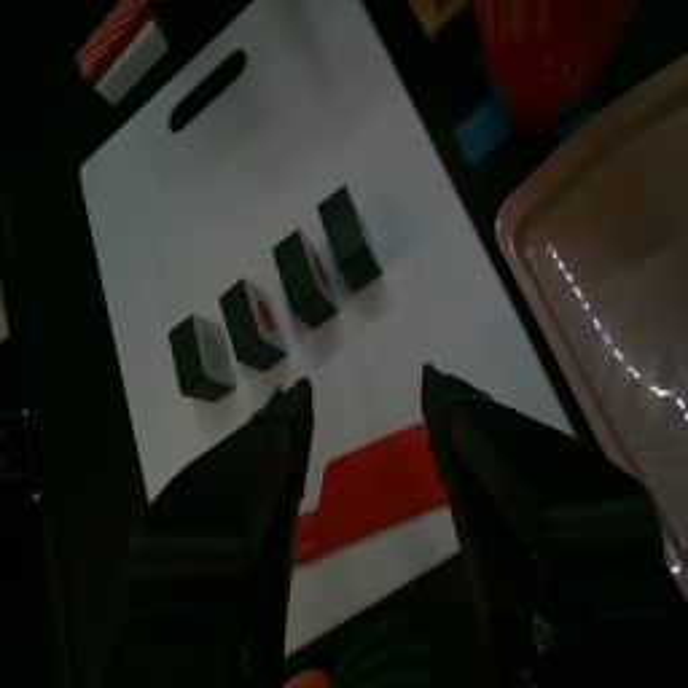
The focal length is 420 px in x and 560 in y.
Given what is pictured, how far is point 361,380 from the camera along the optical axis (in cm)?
27.0

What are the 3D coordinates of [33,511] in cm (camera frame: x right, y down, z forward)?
(-24.9, 10.2, 33.2)

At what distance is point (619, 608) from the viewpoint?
6.8 cm

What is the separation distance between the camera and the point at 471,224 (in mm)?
266

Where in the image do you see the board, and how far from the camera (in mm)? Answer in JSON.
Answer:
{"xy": [404, 192], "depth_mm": 284}

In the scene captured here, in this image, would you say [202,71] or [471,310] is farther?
[202,71]

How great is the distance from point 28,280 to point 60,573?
0.670 feet

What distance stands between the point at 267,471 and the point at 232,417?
216 mm

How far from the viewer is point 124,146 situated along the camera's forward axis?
379 mm

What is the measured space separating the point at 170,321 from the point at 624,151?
1.045ft

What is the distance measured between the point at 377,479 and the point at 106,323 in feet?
0.81

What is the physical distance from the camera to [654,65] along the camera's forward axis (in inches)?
9.95

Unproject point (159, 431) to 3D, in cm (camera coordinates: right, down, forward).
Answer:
(-13.6, 4.9, 30.8)

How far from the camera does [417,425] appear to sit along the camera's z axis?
0.25m

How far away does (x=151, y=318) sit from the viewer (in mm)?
329

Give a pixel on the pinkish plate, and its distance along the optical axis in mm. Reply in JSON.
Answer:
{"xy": [616, 272], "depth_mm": 239}

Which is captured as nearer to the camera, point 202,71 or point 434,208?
point 434,208

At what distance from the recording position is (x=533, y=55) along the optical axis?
0.21m

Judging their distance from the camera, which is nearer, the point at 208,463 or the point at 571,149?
the point at 208,463
